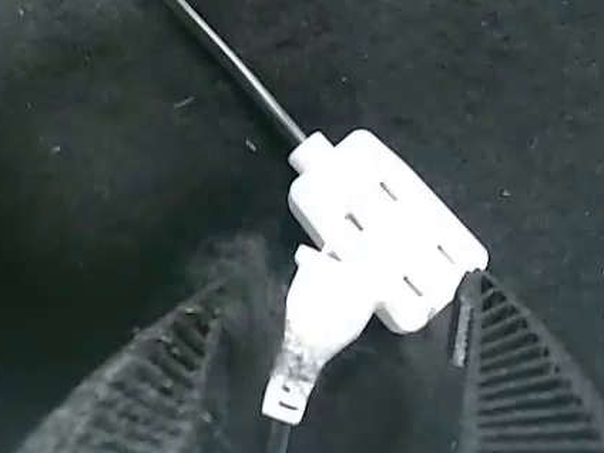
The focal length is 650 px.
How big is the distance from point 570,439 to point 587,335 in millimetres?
96

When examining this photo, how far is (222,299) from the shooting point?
0.369 feet

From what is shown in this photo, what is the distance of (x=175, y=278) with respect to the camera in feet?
0.57

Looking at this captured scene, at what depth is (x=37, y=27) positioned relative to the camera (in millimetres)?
180

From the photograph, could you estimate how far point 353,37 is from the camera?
18.6 cm

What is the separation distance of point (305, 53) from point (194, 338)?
4.19 inches

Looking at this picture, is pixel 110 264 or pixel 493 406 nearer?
pixel 493 406

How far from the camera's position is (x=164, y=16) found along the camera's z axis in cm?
18.3

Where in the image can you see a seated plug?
(324, 304)

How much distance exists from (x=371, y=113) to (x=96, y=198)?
0.08 metres

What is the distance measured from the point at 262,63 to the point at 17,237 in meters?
0.08

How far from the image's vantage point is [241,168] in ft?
0.58

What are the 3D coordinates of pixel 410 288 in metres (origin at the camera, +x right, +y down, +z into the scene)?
(0.026, 0.015, 0.157)

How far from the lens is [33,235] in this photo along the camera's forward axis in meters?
0.17

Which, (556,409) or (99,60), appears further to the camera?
(99,60)

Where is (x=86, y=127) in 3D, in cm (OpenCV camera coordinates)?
(-5.9, -2.7, 17.7)

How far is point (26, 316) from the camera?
169 millimetres

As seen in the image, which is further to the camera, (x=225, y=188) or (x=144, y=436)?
(x=225, y=188)
